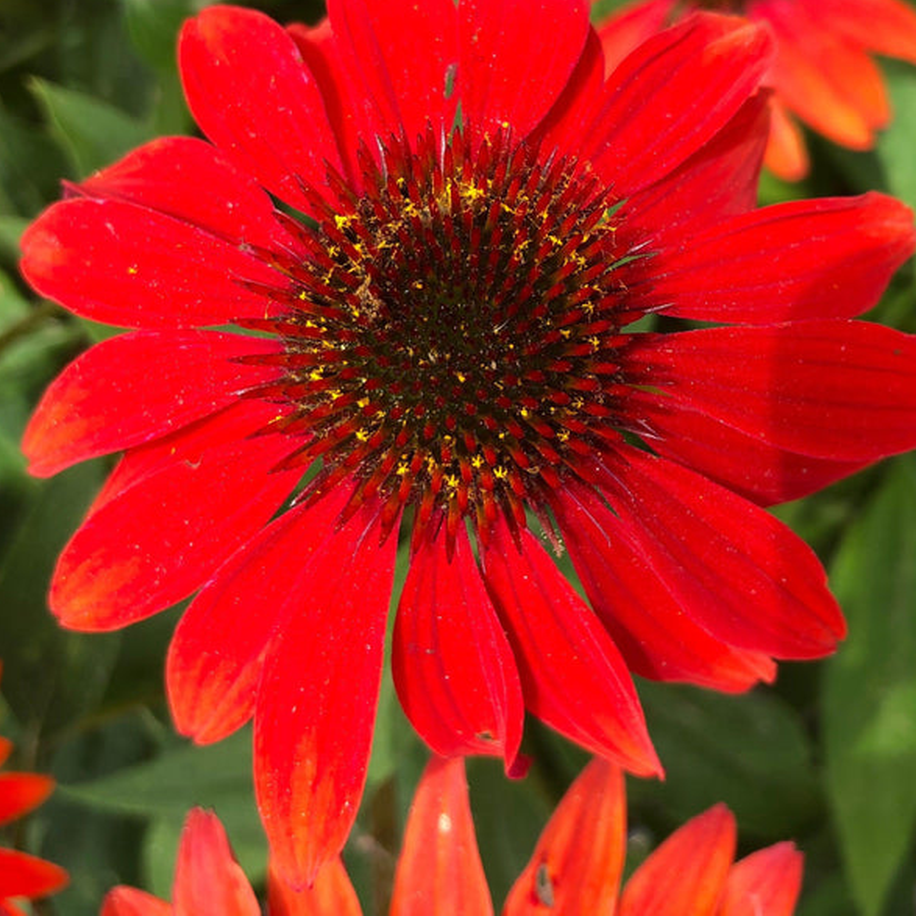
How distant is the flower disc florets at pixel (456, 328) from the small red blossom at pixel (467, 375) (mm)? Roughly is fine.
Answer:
4 millimetres.
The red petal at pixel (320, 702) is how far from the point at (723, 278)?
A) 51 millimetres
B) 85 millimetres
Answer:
A)
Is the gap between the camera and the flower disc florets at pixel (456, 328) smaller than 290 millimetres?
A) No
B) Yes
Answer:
B)
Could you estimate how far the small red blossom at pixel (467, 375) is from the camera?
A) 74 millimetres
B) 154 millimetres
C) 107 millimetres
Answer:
B)
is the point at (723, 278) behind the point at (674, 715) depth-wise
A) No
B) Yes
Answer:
A)
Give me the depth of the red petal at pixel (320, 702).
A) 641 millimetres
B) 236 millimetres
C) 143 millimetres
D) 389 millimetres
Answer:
C)
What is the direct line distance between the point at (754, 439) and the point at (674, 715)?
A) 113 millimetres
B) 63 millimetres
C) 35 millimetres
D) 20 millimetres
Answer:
B)
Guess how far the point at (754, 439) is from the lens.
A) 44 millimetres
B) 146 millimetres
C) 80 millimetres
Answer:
B)
